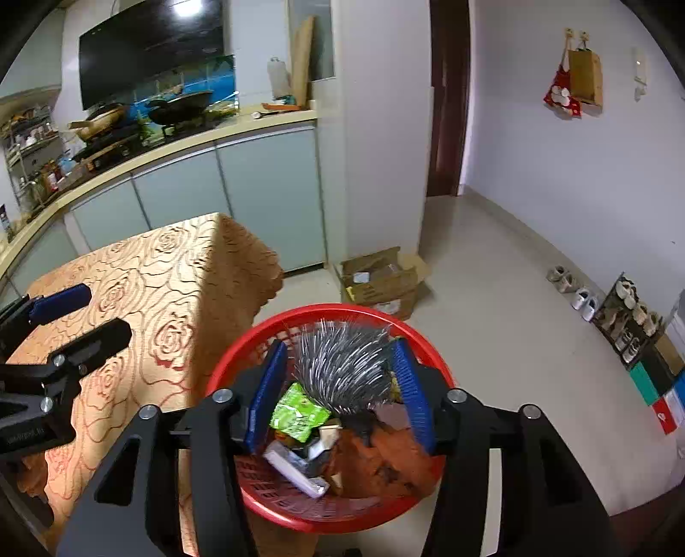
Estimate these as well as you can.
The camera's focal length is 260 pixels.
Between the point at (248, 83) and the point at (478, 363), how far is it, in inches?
About 67.9 in.
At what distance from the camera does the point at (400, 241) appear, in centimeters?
Estimated at 102.3 cm.
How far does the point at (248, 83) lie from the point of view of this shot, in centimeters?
Close to 105.4 cm.
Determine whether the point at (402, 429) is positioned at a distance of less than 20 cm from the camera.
Yes.
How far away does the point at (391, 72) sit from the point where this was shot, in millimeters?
It's about 579 mm away.
